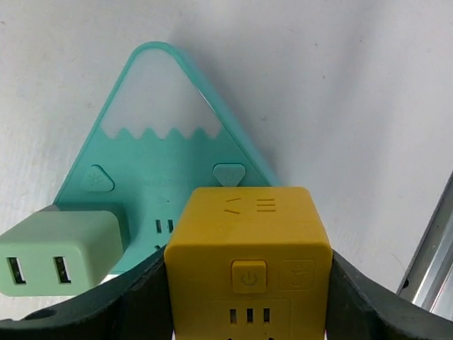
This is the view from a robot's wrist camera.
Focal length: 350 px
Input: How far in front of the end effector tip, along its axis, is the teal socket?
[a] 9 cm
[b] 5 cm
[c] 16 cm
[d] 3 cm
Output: b
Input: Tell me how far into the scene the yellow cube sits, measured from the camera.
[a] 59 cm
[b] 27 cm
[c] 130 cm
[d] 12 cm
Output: d
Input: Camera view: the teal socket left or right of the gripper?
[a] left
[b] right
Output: a
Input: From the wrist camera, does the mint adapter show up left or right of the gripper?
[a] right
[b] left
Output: b
